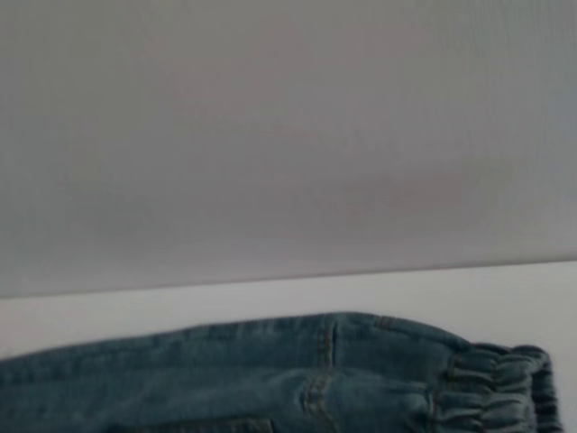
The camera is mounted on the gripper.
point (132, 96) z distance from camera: 32.0 cm.
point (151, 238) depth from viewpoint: 42.6 cm.
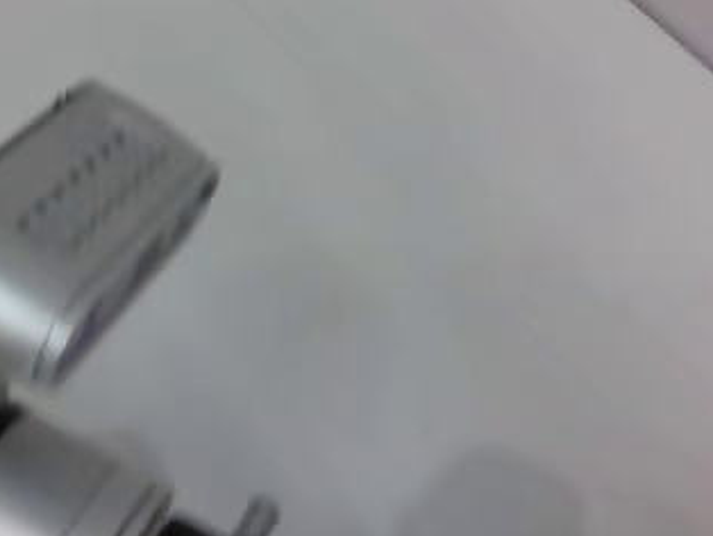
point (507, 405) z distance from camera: 53.1 cm.
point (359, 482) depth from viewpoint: 51.7 cm.
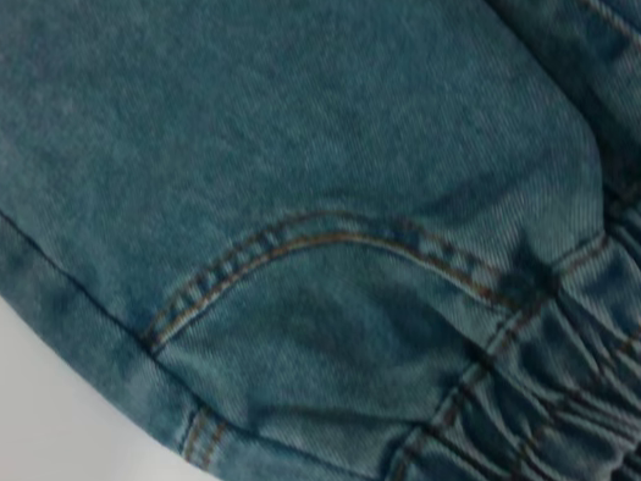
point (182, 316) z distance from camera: 21.8 cm.
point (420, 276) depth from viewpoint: 20.9 cm.
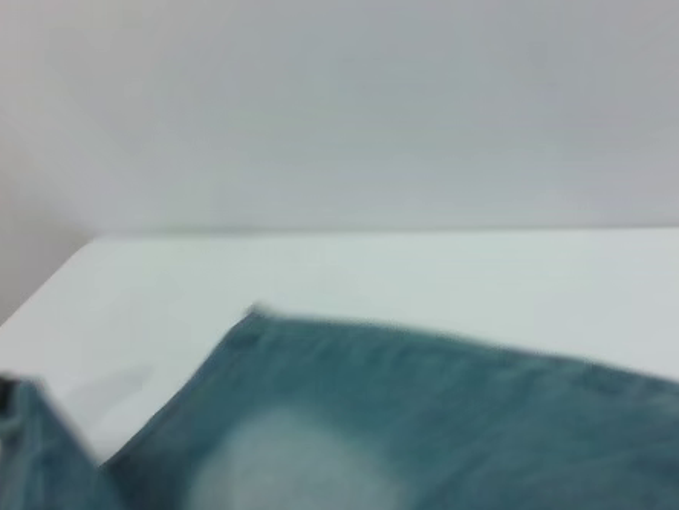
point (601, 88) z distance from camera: 44.6 cm.
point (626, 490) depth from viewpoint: 36.7 cm.
